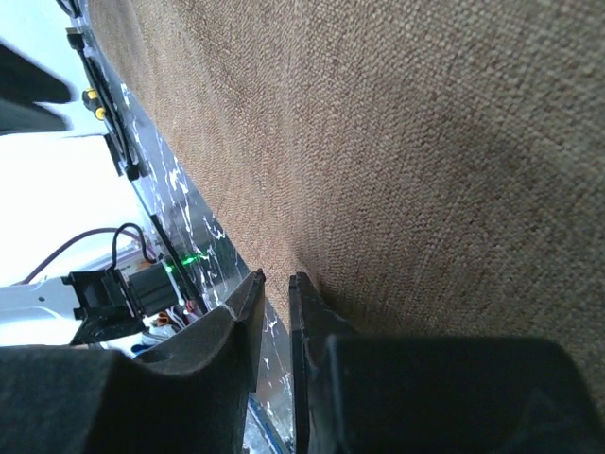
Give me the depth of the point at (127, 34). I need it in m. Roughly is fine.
0.24 m.

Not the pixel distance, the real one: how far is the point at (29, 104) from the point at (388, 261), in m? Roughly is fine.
Around 0.19 m.

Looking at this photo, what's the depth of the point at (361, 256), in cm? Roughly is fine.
It's about 11 cm away.

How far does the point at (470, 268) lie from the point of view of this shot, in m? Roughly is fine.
Depth: 0.08 m.

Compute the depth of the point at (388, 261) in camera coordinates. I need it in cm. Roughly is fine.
I'd estimate 10 cm.

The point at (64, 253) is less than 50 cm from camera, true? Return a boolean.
false

